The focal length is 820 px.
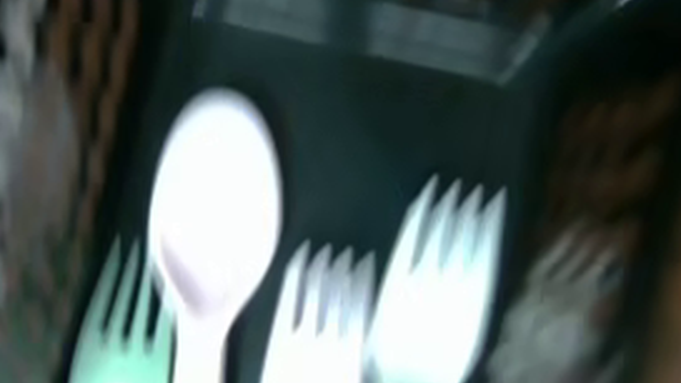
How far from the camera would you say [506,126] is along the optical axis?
0.725 feet

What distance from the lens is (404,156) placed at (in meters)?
0.223

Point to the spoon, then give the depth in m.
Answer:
[211,234], 0.224 m

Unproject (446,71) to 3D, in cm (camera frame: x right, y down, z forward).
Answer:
(2.8, -3.2, 22.3)

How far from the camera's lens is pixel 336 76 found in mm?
225

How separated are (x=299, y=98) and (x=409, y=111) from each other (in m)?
0.030

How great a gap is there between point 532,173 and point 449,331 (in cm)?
4.7

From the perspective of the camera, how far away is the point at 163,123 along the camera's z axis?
0.741 ft

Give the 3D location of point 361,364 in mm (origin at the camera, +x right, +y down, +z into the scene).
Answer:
(6, 47, 220)

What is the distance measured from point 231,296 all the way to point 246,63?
6.5 centimetres

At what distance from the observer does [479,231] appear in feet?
0.720

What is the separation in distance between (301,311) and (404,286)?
29mm

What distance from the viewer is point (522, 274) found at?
0.716 ft

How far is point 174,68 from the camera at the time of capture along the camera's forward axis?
0.226 m

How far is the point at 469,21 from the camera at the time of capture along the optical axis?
0.221 meters
